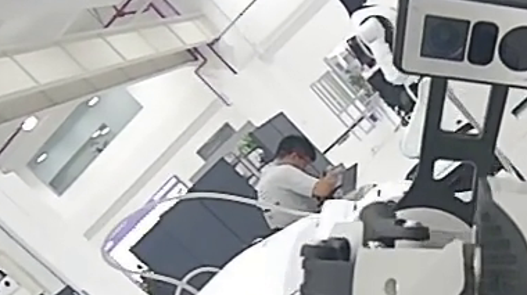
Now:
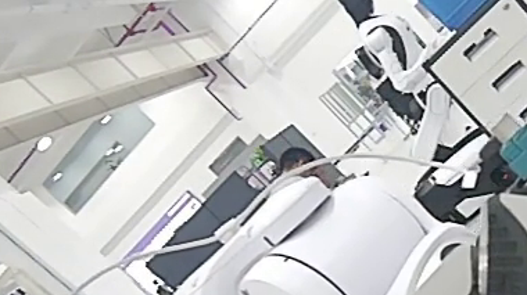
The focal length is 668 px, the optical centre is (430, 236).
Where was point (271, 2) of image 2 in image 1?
out of view
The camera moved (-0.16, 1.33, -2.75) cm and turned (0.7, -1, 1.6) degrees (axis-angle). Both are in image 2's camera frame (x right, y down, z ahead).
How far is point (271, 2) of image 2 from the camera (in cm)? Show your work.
In image 1: out of view, so can't triangulate
Depth ≈ 674.9 cm
